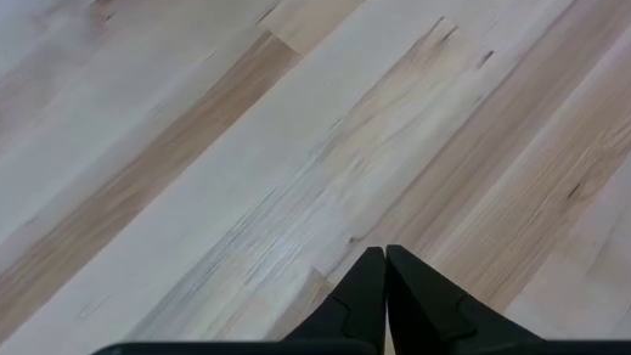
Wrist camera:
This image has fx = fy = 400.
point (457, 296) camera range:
3 inches
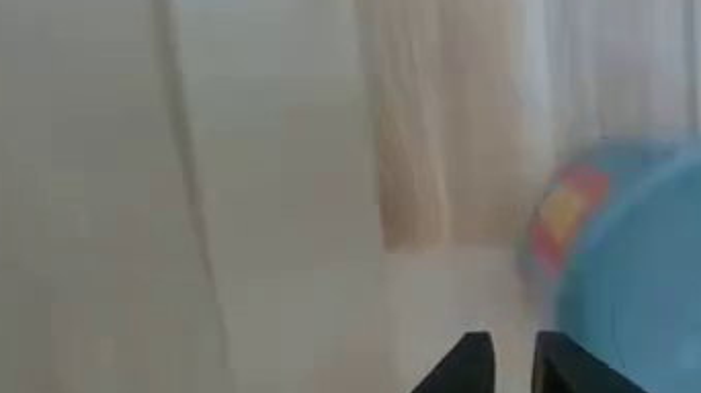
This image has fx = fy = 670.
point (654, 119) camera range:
6 inches
